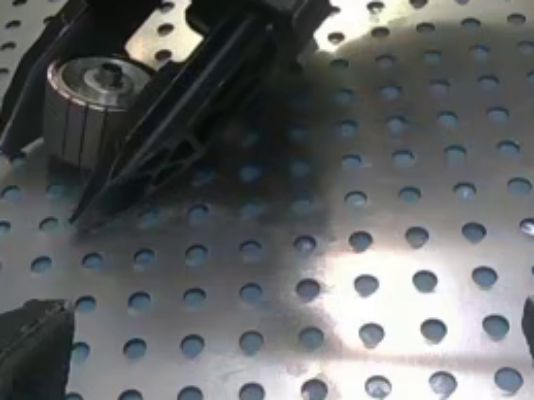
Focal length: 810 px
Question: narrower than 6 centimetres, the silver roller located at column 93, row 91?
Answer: Yes.

